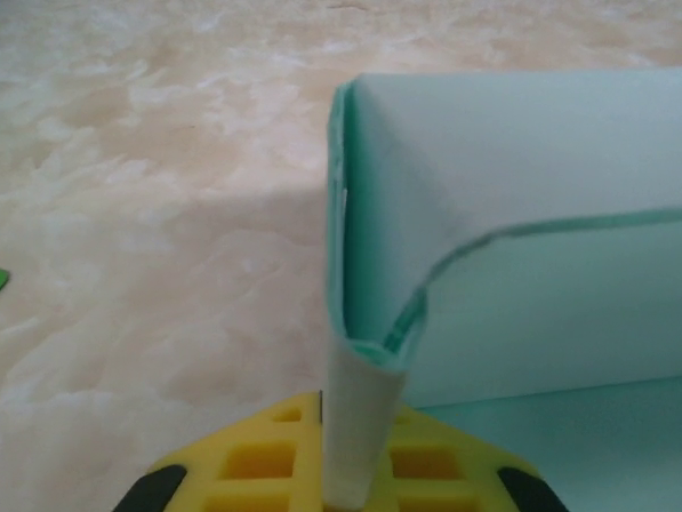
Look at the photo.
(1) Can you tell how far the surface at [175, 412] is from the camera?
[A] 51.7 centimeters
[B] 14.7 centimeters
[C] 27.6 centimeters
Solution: [B]
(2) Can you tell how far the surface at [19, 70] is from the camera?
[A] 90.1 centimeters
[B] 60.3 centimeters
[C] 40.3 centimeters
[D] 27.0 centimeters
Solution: [D]
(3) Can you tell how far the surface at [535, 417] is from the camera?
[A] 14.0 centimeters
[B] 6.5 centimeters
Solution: [A]
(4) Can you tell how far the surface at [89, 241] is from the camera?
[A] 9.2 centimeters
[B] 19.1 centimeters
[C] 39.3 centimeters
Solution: [B]
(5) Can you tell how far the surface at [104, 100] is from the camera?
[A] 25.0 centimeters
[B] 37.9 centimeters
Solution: [A]
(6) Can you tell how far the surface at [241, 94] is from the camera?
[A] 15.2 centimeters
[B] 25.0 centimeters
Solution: [B]
